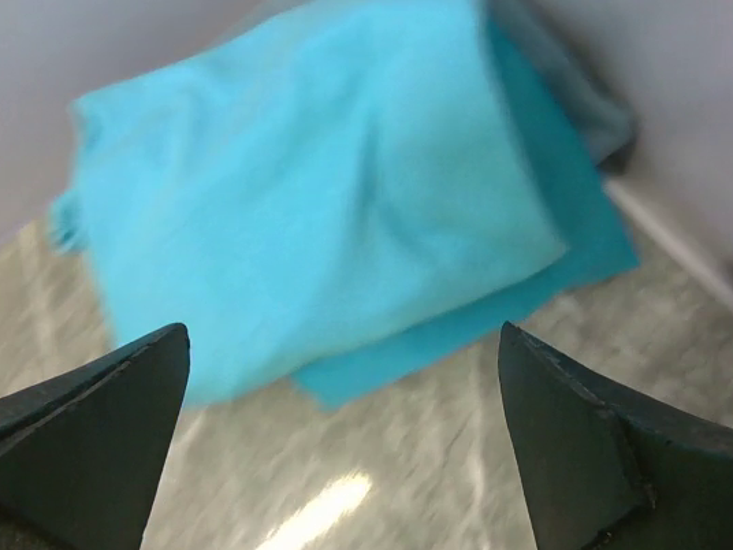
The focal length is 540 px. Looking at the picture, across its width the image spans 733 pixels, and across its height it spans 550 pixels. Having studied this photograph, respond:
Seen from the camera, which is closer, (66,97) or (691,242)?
(691,242)

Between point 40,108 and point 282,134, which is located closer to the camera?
point 282,134

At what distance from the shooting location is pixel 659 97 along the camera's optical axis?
0.259 meters

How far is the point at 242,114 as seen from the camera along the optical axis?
0.273 meters

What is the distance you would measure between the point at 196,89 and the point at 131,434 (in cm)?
24.1

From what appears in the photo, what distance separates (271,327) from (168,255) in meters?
0.072

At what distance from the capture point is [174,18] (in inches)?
14.18

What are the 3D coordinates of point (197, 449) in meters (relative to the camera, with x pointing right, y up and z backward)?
(-0.107, -0.110, -0.337)

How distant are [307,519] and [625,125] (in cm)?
28.4

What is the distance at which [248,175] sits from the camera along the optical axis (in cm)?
26.9

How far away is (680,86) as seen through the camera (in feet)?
0.793

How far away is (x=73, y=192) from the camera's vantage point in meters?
0.320

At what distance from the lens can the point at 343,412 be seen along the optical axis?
0.319 metres

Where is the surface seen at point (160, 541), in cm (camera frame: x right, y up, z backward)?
(-12.8, -16.5, -33.0)

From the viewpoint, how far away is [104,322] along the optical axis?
0.378m

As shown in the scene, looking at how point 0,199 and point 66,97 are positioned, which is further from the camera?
point 0,199

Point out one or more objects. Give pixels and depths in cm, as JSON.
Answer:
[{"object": "lighter folded shirt", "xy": [322, 207], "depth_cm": 25.5}]

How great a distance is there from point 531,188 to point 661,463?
0.175 meters
